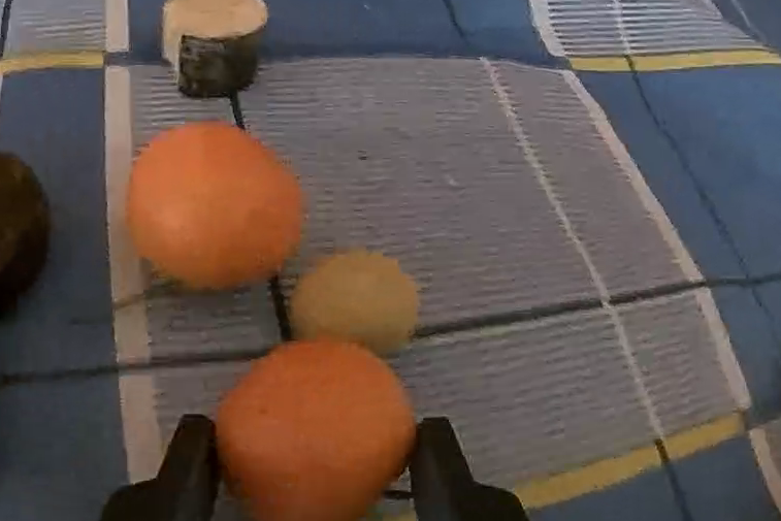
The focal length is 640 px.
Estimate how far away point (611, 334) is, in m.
0.171
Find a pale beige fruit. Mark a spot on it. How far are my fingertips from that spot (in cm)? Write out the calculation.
Where the fingertips would meet: pixel (311, 431), depth: about 13.1 cm
Pale beige fruit: pixel (359, 294), depth: about 14.1 cm
Forward = object depth - fingertip depth = 14.1 - 13.1 = 1.0 cm
Right of the fingertips: about 1.1 cm
Down from the fingertips: about -2.8 cm
Distance = sqrt(forward^2 + right^2 + down^2) = sqrt(1.0^2 + 1.1^2 + (-2.8)^2) = 3.2 cm
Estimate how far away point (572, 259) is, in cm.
18.4
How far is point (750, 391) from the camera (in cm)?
16.9
